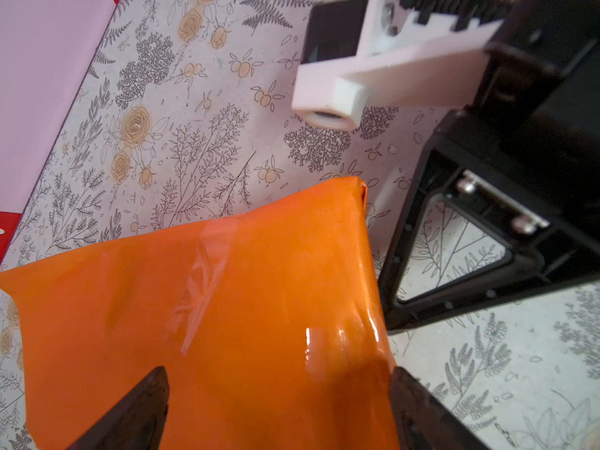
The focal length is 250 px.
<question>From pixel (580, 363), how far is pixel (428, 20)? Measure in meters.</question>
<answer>~0.174 m.</answer>
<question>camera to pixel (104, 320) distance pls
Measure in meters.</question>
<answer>~0.137 m.</answer>
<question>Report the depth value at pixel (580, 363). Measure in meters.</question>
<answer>~0.140 m.</answer>
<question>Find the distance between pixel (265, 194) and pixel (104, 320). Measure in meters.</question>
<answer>~0.129 m.</answer>
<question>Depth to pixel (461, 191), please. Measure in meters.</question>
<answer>~0.095 m.</answer>
